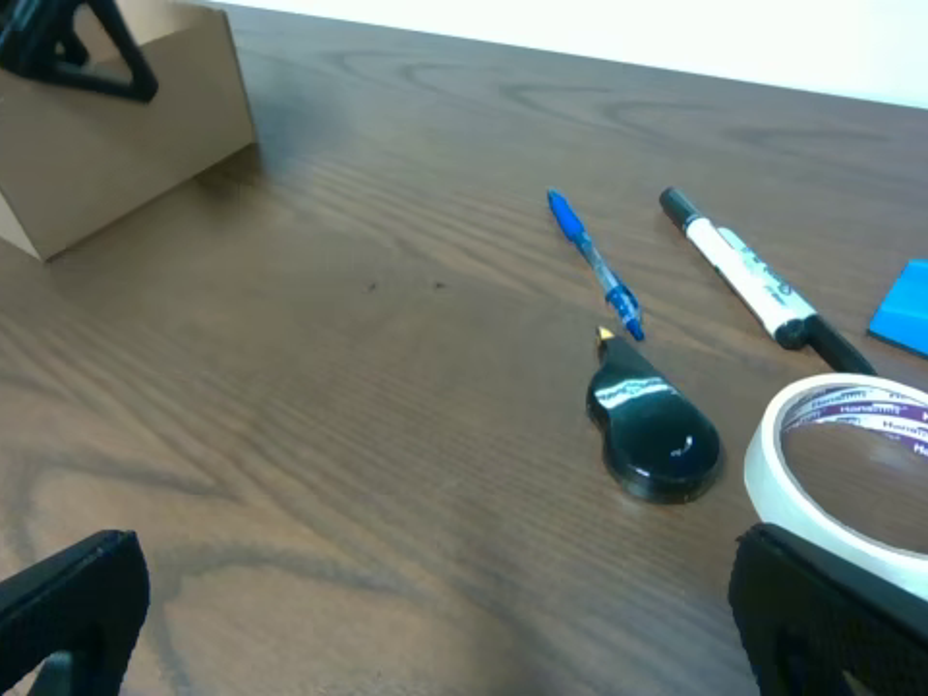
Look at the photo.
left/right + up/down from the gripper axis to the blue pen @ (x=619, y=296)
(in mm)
98 millimeters to the right, 43 millimeters down.
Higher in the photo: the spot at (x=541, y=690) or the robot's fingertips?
The robot's fingertips.
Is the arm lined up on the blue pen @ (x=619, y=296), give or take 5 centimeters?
No.
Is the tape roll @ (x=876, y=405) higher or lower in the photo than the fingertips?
Higher.
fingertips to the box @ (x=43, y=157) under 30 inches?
Yes.
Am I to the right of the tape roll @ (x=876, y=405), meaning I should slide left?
No.
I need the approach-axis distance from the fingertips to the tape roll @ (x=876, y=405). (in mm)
About 160 millimeters.
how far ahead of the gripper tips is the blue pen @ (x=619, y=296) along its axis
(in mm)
About 242 millimeters.
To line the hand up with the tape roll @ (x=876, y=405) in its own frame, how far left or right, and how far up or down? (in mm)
188 millimeters to the right, 62 millimeters down.
